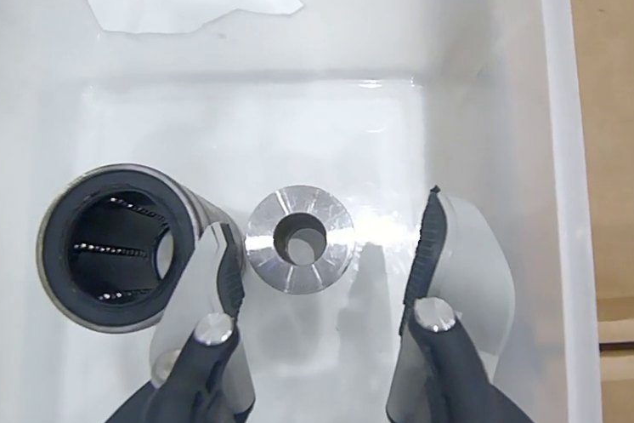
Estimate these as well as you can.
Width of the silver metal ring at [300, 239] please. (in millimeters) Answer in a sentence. It's about 37 mm across.
